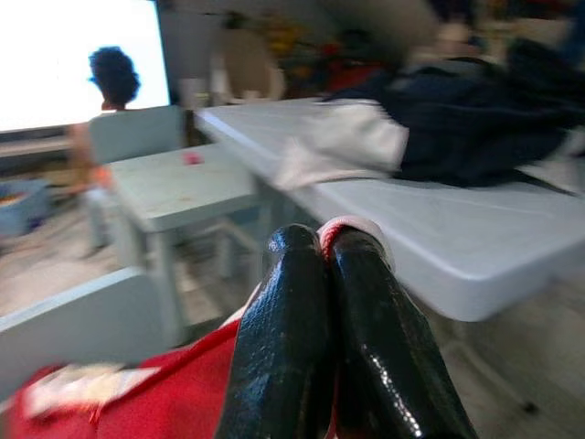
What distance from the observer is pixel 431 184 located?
0.476 m

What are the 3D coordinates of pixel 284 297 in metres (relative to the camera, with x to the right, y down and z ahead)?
(-0.002, 0.013, 0.063)

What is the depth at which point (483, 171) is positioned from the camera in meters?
0.455

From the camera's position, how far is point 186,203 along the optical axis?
3.505 ft

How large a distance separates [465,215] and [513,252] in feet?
0.243

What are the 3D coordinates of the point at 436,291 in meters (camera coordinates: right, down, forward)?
(0.127, 0.063, 0.330)

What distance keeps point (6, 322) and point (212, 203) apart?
700mm

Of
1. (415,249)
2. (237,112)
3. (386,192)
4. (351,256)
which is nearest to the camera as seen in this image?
(351,256)

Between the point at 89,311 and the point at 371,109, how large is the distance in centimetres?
43.3

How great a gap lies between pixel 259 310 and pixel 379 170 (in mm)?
450

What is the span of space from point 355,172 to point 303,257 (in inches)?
16.99

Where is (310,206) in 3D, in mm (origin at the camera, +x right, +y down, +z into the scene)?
(20, -19, 500)

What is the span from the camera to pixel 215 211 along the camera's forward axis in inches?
43.00

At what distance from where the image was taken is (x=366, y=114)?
47.2 cm

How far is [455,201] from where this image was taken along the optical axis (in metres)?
0.430

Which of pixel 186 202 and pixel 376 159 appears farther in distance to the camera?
pixel 186 202

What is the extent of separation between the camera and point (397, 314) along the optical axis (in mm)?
60

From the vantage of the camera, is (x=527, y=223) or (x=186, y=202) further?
(x=186, y=202)

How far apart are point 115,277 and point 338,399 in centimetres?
47.9

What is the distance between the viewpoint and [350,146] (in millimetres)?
485

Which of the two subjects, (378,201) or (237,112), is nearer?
(378,201)

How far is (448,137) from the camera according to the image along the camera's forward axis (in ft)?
1.464

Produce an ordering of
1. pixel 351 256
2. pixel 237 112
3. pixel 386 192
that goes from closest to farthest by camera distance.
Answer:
pixel 351 256, pixel 386 192, pixel 237 112
